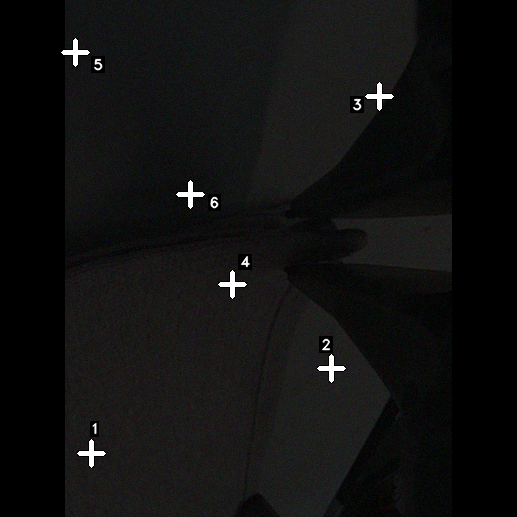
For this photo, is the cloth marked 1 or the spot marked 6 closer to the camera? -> The spot marked 6
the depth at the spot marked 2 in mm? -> 288 millimeters
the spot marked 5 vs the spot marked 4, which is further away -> The spot marked 4
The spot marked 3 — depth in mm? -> 168 millimeters
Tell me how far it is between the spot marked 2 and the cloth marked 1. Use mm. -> 135 millimeters
